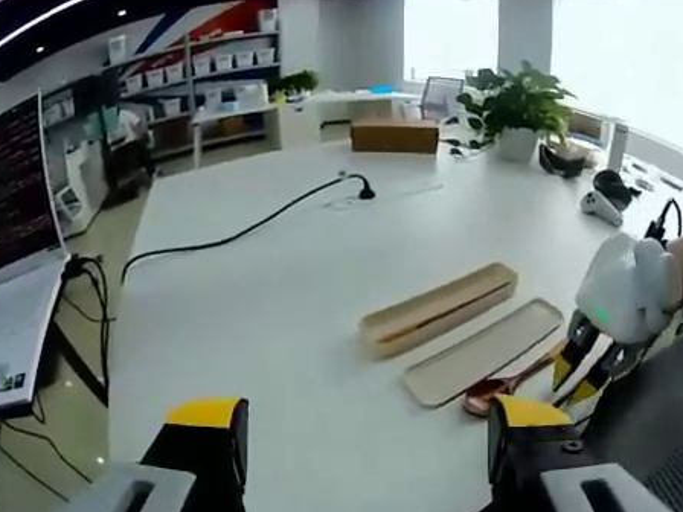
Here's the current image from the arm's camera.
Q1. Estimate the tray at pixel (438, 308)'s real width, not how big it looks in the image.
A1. 55 millimeters.

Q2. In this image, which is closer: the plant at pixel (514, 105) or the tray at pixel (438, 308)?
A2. The tray.

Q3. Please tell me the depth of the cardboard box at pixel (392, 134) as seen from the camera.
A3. 1011 millimeters.

